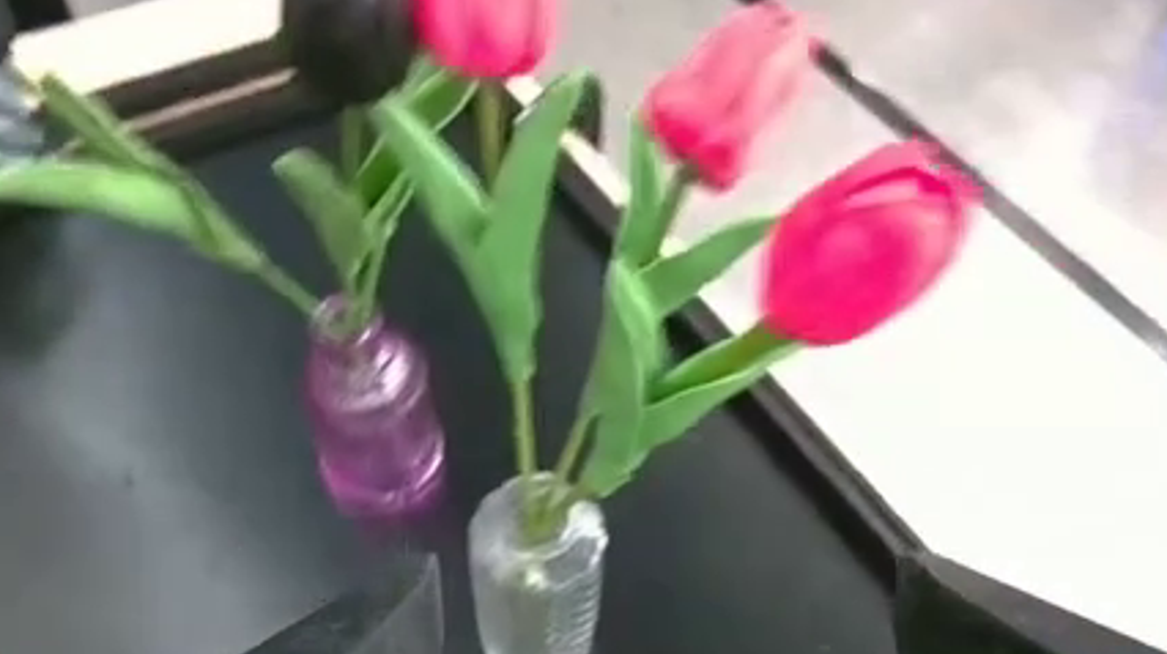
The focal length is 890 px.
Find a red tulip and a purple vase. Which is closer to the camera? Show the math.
Red tulip: at (867, 236), depth ~ 16.4 cm
Purple vase: at (365, 378), depth ~ 40.2 cm
Compare the depths: 16.4 < 40.2
Closer to the camera: red tulip
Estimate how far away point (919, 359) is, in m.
1.71
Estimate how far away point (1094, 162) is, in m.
2.05
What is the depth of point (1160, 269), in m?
1.88
